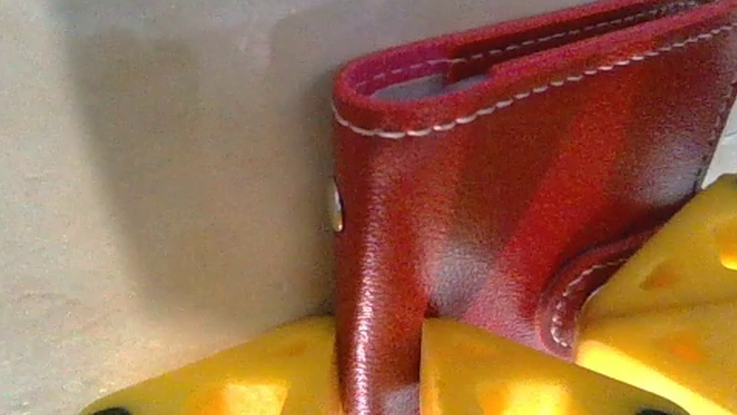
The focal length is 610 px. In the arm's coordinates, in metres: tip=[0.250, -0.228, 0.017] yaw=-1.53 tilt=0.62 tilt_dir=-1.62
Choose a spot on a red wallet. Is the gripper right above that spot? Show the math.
Red wallet: pixel (512, 155)
Where the gripper would land: (382, 347)
Gap right in the image ≈ 0.013 m
Gap up in the image ≈ 0.035 m
Image right, in the arm's axes = (cos(yaw), sin(yaw)) = (cos(-1.53), sin(-1.53)) = (0.041, -0.999)
Image up, in the arm's axes = (-sin(yaw), cos(yaw)) = (0.999, 0.041)
Move = gap right * image right + gap up * image up = 0.013 * (0.041, -0.999) + 0.035 * (0.999, 0.041) = (0.035, -0.012) m
New position = tip + move = (0.250, -0.228) + (0.035, -0.012) = (0.285, -0.240) m
Length of the move = sqrt(0.035^2 + (-0.012)^2) = 0.037 m
Lined up (within 0.02 m)? 0.037 >= 0.02, so no
